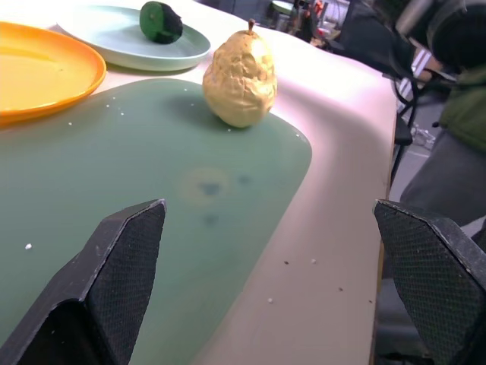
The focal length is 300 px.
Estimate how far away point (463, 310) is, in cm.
6.2
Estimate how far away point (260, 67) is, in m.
0.26
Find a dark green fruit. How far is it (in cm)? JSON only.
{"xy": [161, 24], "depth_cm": 41.5}
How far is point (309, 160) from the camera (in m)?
0.29
